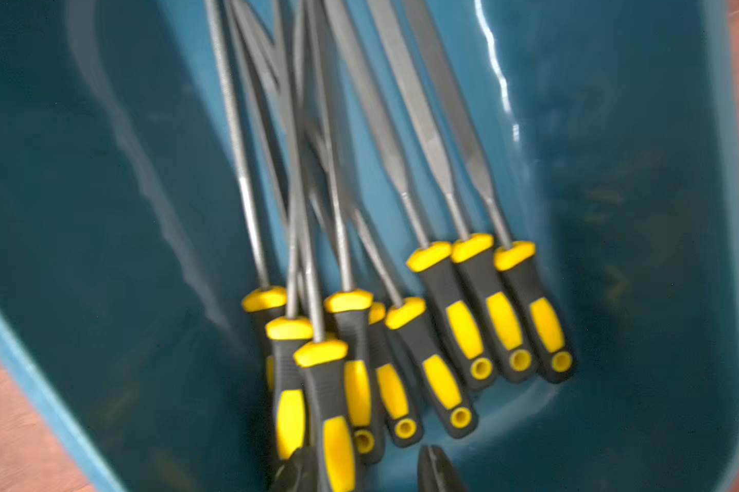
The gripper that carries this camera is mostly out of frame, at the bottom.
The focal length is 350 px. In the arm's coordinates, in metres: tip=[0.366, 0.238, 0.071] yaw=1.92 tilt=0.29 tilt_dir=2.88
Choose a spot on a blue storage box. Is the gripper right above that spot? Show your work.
Blue storage box: at (26, 156)
Going straight down, the gripper lands at: (361, 404)
Error right in the image ~ -0.078 m
Error up in the image ~ 0.076 m
Image right, in the arm's axes = (cos(yaw), sin(yaw)) = (cos(1.92), sin(1.92)) = (-0.342, 0.940)
Image up, in the arm's axes = (-sin(yaw), cos(yaw)) = (-0.940, -0.342)
Move = error right * image right + error up * image up = -0.078 * (-0.342, 0.940) + 0.076 * (-0.940, -0.342) = (-0.045, -0.099) m
Goal = tip + move = (0.366, 0.238) + (-0.045, -0.099) = (0.321, 0.139) m
Length of the move = sqrt((-0.045)**2 + (-0.099)**2) = 0.109 m
Lined up (within 0.02 m)? 0.109 >= 0.02, so no
